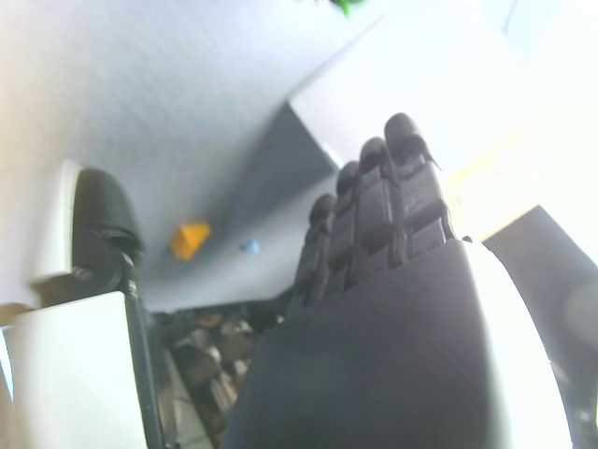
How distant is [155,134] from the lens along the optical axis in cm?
20.4

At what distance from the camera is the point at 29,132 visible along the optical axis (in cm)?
15.8

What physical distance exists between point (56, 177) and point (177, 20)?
0.122 meters

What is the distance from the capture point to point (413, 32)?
22.0cm

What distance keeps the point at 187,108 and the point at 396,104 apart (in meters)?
0.142

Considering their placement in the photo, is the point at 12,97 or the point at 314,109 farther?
the point at 314,109

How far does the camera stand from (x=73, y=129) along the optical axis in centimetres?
17.1

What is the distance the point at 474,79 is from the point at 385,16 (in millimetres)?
83

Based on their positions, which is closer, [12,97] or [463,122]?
[12,97]

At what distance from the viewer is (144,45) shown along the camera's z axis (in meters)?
0.156

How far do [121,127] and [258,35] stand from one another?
3.96 inches

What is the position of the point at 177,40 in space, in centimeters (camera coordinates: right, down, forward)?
(-7.6, -10.6, 16.3)

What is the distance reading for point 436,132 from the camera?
0.206 m

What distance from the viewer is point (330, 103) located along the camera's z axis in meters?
0.231

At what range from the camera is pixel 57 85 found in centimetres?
14.8

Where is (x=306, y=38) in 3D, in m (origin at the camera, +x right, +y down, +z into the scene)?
(-0.009, -0.135, 0.208)

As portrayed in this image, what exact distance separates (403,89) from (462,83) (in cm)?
3.9

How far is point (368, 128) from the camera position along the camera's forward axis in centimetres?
21.9

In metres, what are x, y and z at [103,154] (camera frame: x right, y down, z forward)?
(-0.138, -0.054, 0.195)

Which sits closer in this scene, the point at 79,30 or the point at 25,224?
the point at 79,30

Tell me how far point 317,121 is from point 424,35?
0.315 feet
